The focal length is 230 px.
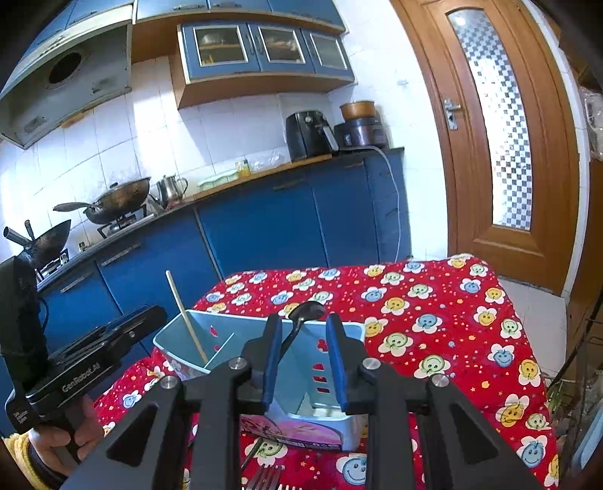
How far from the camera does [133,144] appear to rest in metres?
0.829

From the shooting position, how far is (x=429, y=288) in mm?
319

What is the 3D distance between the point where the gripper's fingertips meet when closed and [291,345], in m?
0.067

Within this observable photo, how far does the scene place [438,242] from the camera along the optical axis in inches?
52.62

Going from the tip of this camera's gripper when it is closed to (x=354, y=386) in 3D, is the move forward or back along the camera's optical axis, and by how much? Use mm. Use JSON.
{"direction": "back", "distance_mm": 58}

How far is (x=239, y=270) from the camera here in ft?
2.664

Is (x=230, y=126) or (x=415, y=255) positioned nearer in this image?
(x=230, y=126)

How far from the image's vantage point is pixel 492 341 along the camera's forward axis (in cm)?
19.0

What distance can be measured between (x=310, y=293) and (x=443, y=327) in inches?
9.00

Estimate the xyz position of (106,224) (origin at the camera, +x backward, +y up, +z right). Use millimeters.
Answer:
(-668, 152, -785)

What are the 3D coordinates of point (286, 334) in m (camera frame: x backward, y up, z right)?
(-0.179, -0.058, -0.012)

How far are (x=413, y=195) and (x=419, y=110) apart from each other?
1.863 feet

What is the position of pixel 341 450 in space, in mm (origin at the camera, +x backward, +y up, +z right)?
(-151, -166, 34)

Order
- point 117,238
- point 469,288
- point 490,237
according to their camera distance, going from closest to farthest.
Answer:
1. point 469,288
2. point 117,238
3. point 490,237

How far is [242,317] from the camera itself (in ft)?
0.645

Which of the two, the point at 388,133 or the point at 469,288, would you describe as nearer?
the point at 469,288

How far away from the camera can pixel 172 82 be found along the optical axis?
2.733 ft

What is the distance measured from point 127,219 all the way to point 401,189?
1490 millimetres

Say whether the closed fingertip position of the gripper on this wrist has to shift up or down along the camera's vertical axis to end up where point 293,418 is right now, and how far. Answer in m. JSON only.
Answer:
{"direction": "down", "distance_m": 0.070}

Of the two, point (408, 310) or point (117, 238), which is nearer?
point (408, 310)

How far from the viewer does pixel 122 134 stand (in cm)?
77.5

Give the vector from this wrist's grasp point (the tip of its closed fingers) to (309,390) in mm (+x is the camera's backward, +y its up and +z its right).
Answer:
(-80, -94, 6)

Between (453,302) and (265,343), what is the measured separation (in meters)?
0.296

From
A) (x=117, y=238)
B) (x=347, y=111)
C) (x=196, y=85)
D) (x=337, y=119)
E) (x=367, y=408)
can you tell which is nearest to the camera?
(x=367, y=408)

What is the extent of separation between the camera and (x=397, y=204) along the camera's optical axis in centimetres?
132.2

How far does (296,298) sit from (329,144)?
957 millimetres

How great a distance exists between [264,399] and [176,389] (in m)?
0.029
